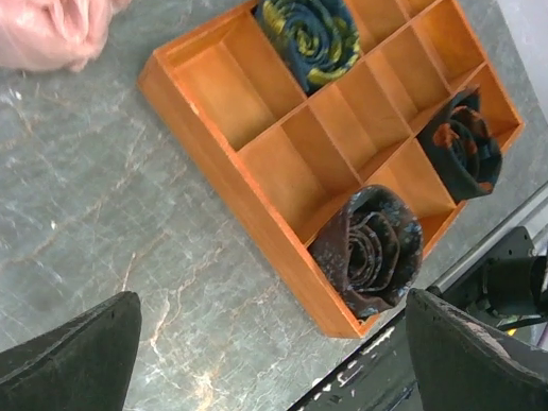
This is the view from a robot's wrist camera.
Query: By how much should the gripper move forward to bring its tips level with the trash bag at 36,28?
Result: ~0.178 metres
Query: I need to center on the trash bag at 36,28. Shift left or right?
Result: left
